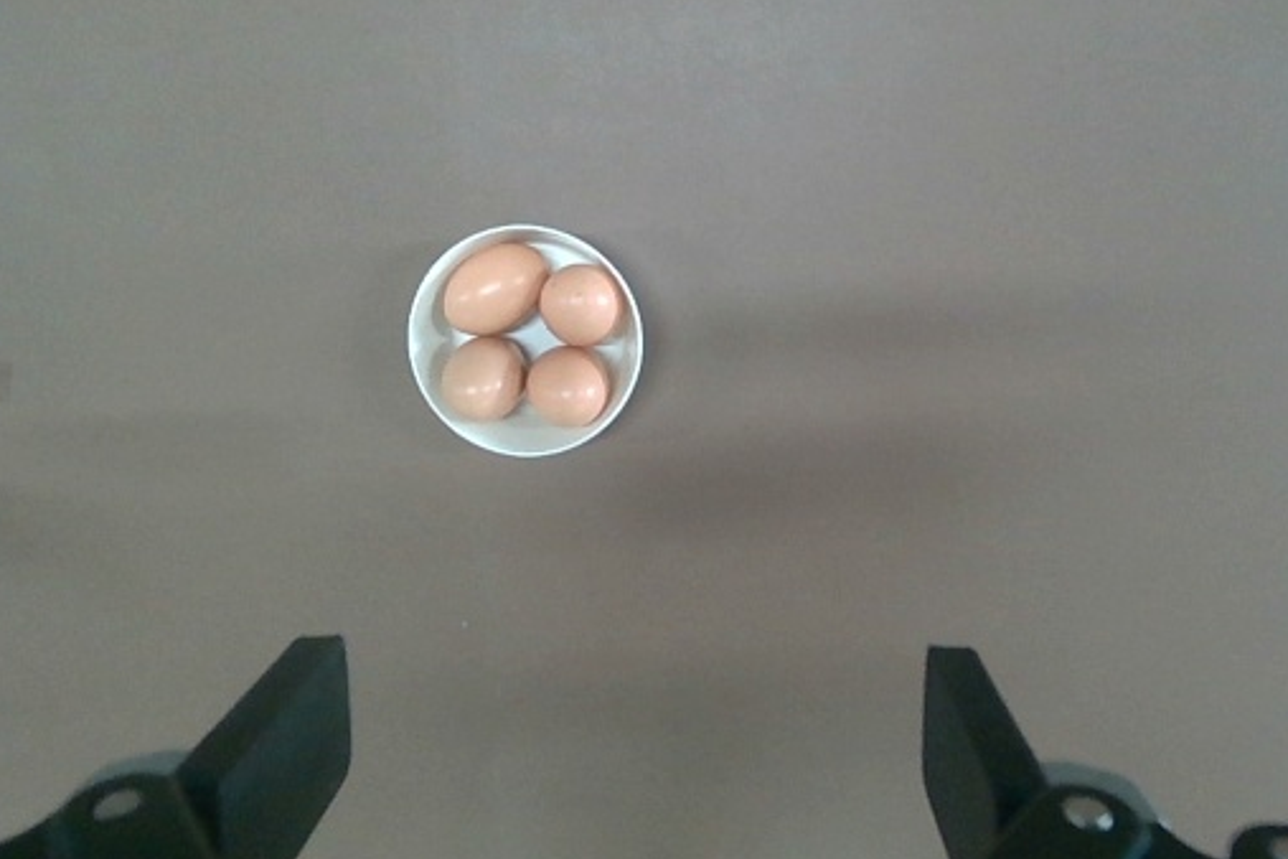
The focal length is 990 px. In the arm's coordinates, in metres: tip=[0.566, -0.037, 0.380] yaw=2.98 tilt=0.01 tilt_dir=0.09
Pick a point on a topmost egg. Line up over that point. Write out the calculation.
Topmost egg: at (491, 293)
Going straight down, the gripper lands at: (693, 333)
Offset right in the picture ≈ -0.103 m
Offset up in the picture ≈ 0.028 m
Picture right, in the arm's axes = (cos(yaw), sin(yaw)) = (cos(2.98), sin(2.98)) = (-0.987, 0.161)
Picture up, in the arm's axes = (-sin(yaw), cos(yaw)) = (-0.161, -0.987)
Move = offset right * picture right + offset up * picture up = -0.103 * (-0.987, 0.161) + 0.028 * (-0.161, -0.987) = (0.097, -0.044) m
Target = tip + move = (0.566, -0.037) + (0.097, -0.044) = (0.663, -0.081) m
Length of the move = sqrt(0.097^2 + (-0.044)^2) = 0.107 m
Lined up before moving (within 0.02 m)? 0.107 >= 0.02, so no
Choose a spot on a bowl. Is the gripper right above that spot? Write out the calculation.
Bowl: at (519, 433)
Going straight down, the gripper lands at: (693, 333)
Offset right in the picture ≈ -0.092 m
Offset up in the picture ≈ -0.046 m
Picture right, in the arm's axes = (cos(yaw), sin(yaw)) = (cos(2.98), sin(2.98)) = (-0.987, 0.161)
Picture up, in the arm's axes = (-sin(yaw), cos(yaw)) = (-0.161, -0.987)
Move = offset right * picture right + offset up * picture up = -0.092 * (-0.987, 0.161) + (-0.046) * (-0.161, -0.987) = (0.098, 0.031) m
Target = tip + move = (0.566, -0.037) + (0.098, 0.031) = (0.664, -0.006) m
Length of the move = sqrt(0.098^2 + 0.031^2) = 0.103 m
Lined up (within 0.02 m)? 0.103 >= 0.02, so no
